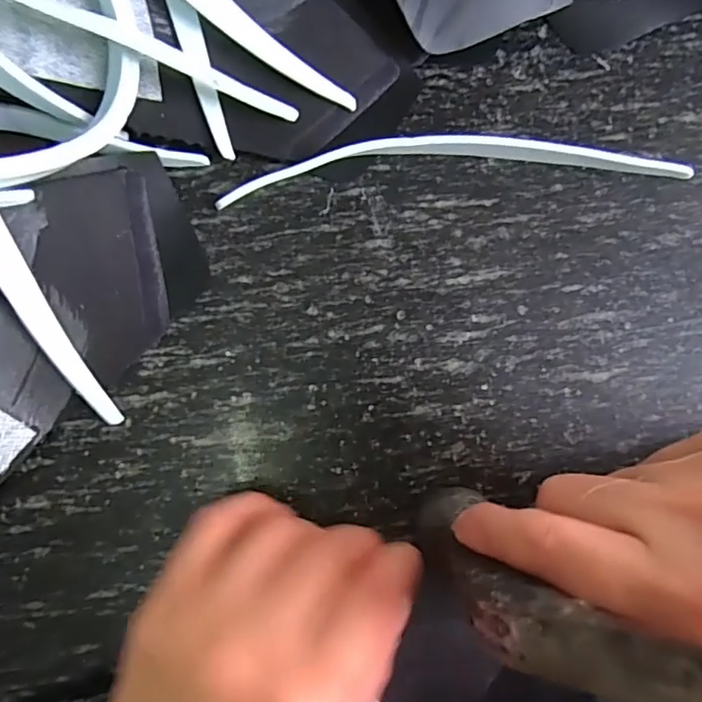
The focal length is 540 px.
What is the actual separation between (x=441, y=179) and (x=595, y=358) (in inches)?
4.11

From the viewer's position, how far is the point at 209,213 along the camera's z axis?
0.230 metres

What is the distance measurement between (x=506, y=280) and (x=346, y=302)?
71 millimetres

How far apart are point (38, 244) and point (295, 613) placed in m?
0.161

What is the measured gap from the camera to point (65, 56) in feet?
0.631

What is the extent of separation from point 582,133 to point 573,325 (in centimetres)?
9.0

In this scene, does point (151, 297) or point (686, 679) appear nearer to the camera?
point (686, 679)

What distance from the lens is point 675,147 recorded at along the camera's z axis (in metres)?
0.251

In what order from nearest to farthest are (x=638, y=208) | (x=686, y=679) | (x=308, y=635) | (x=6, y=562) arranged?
(x=686, y=679) < (x=308, y=635) < (x=6, y=562) < (x=638, y=208)

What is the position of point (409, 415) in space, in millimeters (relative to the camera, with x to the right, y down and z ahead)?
(25, 27, 226)

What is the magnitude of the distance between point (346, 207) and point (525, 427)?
12.3cm

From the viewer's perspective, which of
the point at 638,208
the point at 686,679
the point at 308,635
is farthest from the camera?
the point at 638,208

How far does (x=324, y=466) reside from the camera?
0.726 feet

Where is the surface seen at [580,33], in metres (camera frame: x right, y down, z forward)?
(0.108, -0.149, 0.252)

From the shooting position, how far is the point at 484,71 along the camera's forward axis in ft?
0.812

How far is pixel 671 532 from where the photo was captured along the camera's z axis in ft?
0.442

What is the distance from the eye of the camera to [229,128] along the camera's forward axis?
22.4cm

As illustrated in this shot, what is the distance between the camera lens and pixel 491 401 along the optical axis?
0.230 m

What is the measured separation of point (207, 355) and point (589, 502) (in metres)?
0.151

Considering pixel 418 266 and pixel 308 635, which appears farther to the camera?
pixel 418 266

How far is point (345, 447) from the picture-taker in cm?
22.3

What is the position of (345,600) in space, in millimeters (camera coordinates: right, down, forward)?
(-2, 76, 163)

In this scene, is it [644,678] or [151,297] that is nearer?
[644,678]
